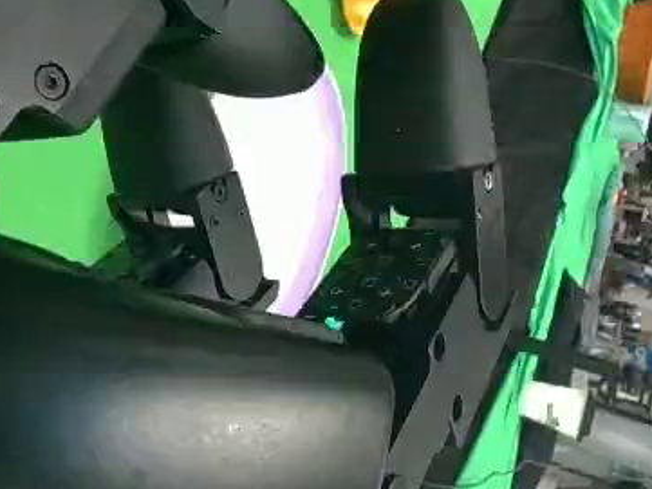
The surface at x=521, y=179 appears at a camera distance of 0.975 meters.
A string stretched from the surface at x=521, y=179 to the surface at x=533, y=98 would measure 0.116 meters.
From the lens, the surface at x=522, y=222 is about 0.971 meters away.
